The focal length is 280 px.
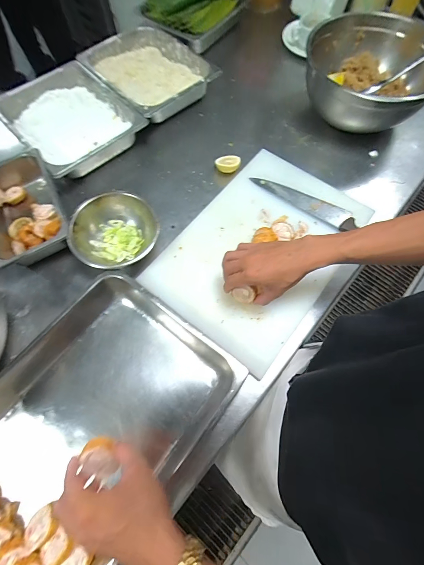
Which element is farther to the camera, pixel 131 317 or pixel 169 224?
pixel 169 224

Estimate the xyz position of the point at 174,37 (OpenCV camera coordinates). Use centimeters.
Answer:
(-11.9, -76.8, 87.4)

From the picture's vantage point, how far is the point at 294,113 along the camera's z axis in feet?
2.612

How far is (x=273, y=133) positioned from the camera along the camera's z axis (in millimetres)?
748

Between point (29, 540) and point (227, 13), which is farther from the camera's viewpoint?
point (227, 13)

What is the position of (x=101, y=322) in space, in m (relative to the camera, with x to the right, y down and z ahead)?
(-0.218, 0.079, 0.548)

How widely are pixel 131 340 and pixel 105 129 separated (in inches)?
24.24

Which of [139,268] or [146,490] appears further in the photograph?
[139,268]

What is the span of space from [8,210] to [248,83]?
0.760 meters

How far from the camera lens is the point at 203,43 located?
2.837 ft

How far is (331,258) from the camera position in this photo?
0.408 meters

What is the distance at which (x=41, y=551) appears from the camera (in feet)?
1.332

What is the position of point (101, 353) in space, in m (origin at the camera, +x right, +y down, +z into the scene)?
(-0.210, 0.135, 0.531)

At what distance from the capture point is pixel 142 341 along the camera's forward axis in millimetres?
537

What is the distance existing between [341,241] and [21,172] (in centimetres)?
77.1

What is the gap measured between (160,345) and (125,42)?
994 millimetres

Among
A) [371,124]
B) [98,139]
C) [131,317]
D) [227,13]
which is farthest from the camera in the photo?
[227,13]

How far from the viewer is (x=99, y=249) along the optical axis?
0.593 metres

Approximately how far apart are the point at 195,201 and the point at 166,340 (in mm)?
331

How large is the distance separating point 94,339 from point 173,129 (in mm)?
591

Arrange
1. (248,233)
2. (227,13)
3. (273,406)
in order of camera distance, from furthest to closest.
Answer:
1. (227,13)
2. (248,233)
3. (273,406)

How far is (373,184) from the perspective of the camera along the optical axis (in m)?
0.694

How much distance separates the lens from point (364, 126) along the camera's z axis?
69.2 centimetres
